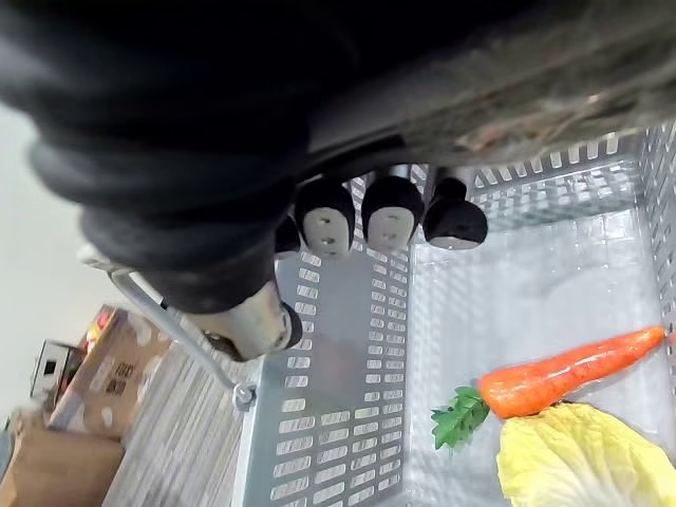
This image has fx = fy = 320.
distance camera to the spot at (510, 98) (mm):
56
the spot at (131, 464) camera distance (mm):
1207
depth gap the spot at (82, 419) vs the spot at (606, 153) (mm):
1030
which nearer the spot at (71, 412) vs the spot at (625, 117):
spot at (625, 117)
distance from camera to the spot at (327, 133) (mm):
63
